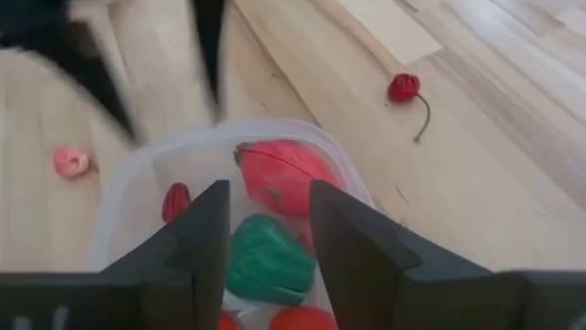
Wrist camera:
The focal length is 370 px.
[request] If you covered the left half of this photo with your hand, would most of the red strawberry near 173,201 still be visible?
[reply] no
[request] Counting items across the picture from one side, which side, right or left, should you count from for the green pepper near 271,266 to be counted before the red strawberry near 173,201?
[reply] right
